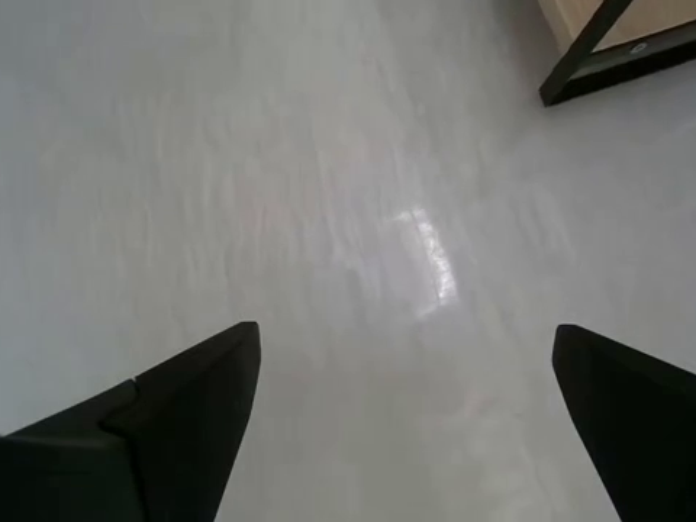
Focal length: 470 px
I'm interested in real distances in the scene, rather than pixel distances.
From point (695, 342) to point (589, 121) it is 13.7 centimeters.
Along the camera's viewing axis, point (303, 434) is 24.0 centimeters out.
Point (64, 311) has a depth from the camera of 25.7 centimeters.
